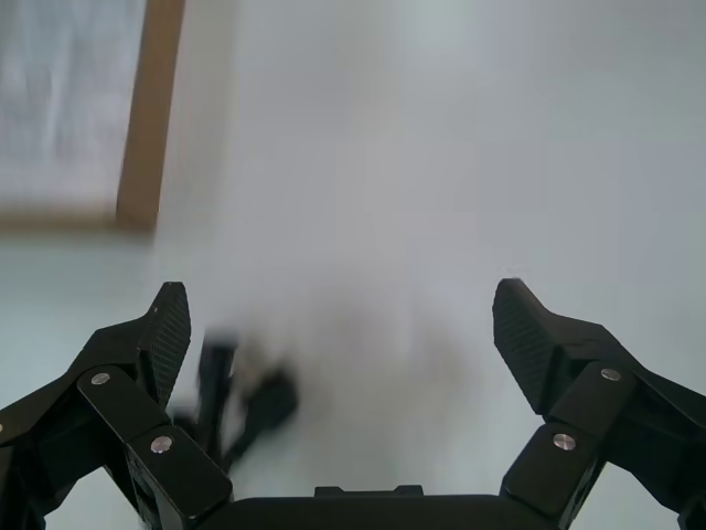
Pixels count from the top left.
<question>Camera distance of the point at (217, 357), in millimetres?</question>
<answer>Approximately 280 mm.</answer>
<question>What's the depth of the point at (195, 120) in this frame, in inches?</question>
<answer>It's 12.4 in away.</answer>
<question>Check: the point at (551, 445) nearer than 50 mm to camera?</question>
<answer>No</answer>
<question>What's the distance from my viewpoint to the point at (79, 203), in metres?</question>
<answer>The depth is 0.295 m.</answer>
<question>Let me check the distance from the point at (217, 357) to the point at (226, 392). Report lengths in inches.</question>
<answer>roughly 0.8 in</answer>
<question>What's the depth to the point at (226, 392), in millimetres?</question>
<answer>Looks like 274 mm.</answer>
